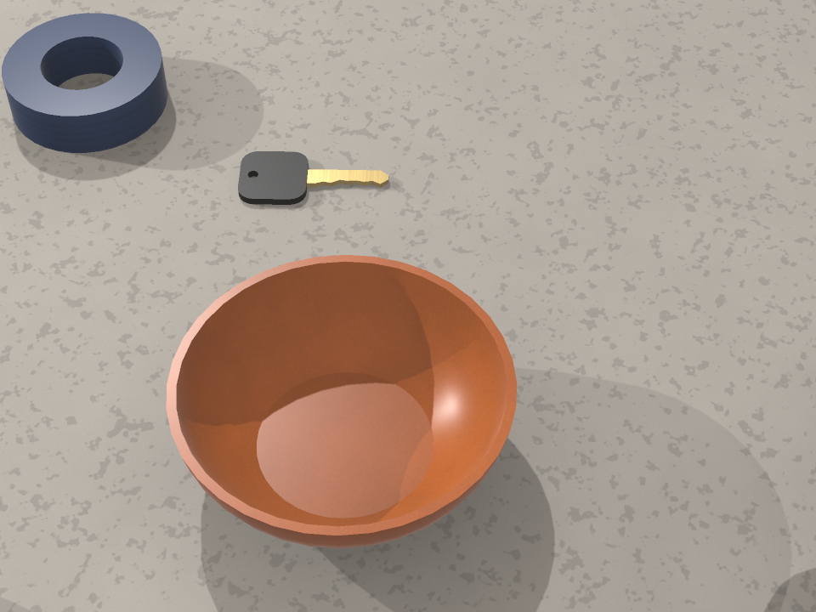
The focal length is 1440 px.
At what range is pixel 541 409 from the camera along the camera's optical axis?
0.476 m

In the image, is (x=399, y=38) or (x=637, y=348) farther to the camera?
(x=399, y=38)

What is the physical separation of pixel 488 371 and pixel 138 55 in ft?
0.679

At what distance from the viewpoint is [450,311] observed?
1.531 feet

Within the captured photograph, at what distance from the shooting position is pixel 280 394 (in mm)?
474

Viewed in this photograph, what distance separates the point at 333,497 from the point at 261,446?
31mm

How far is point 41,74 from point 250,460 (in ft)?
0.636

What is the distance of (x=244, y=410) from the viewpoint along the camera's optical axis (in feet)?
1.527

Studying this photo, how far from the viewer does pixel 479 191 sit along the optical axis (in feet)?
1.776

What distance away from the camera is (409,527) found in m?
0.410

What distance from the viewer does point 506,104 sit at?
57.3 cm

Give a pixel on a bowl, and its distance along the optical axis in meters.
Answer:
(342, 399), 0.473 meters

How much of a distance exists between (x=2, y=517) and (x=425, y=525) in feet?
0.444

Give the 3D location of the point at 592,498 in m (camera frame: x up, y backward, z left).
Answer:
(-0.061, -0.453, -0.058)

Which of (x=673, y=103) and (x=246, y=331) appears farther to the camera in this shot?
(x=673, y=103)

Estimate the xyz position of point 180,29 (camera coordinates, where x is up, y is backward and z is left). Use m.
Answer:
(0.116, -0.603, 0.095)

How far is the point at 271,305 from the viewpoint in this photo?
47.3 centimetres
